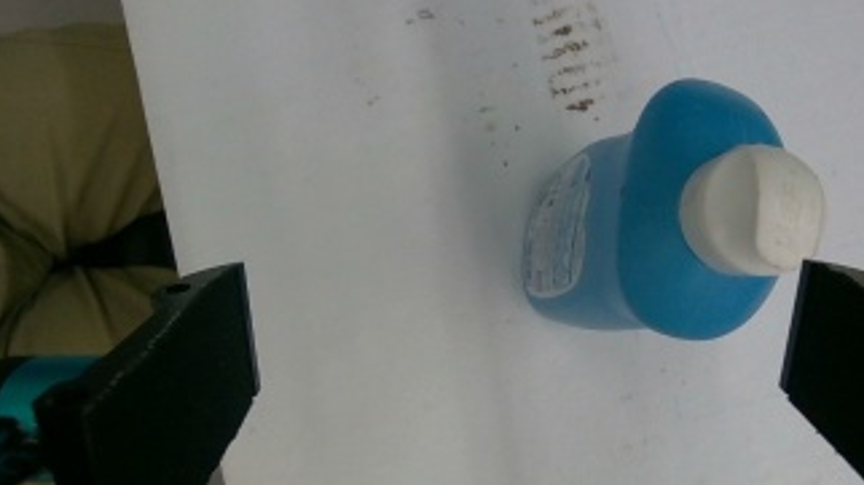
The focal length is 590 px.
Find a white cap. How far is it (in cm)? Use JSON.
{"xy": [755, 191], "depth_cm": 13.5}
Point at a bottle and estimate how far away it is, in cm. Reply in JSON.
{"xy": [674, 218], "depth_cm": 15.7}
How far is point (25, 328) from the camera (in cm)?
40.8
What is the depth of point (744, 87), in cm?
34.5
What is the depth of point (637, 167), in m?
0.170
